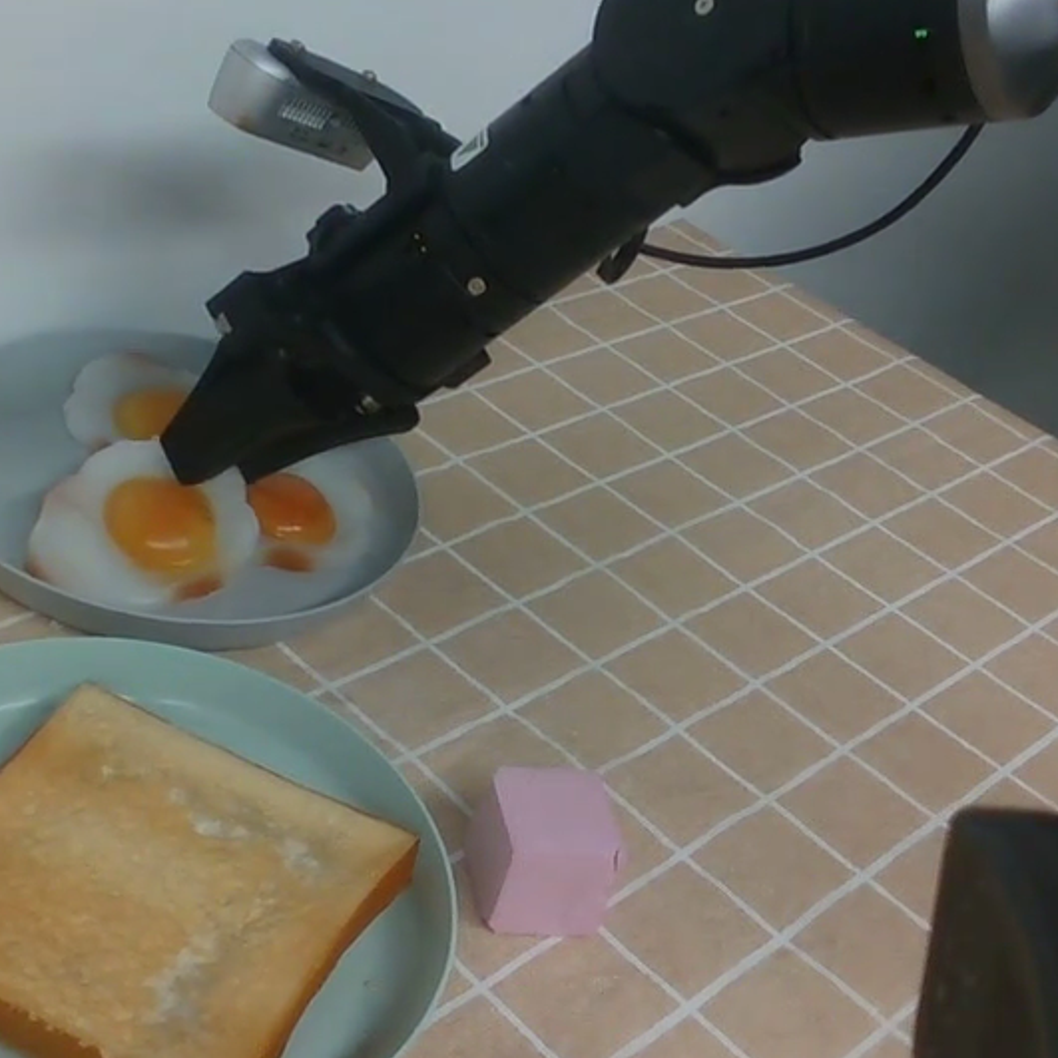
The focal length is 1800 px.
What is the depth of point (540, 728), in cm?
65.3
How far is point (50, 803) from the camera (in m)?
0.51
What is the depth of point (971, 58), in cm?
46.4
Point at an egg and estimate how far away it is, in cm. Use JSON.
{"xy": [142, 540], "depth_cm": 63.0}
